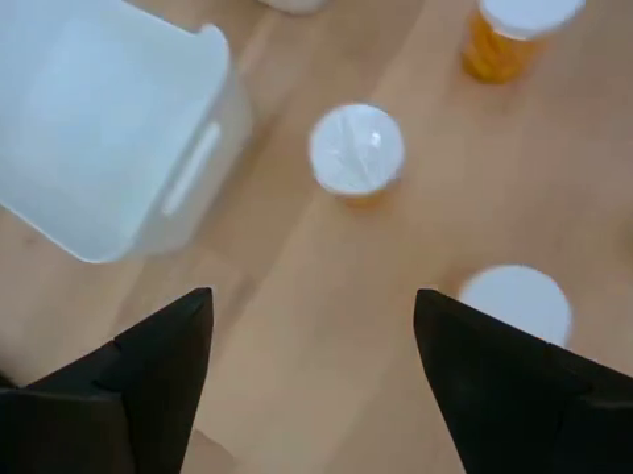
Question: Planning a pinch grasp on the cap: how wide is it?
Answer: The estimated width of the cap is 45 millimetres.

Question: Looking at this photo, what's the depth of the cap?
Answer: The camera sees the cap at a depth of 204 millimetres.

